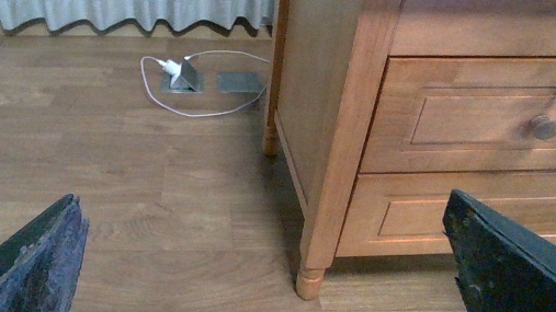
Question: The drawer at column 450, row 114 - right of the hand or not?
[A] Yes
[B] No
Answer: [A]

Question: Work out how far the drawer at column 450, row 114 is from the camera's viewpoint.
[A] 31.0 cm
[B] 21.2 cm
[C] 45.4 cm
[D] 66.4 cm
Answer: [C]

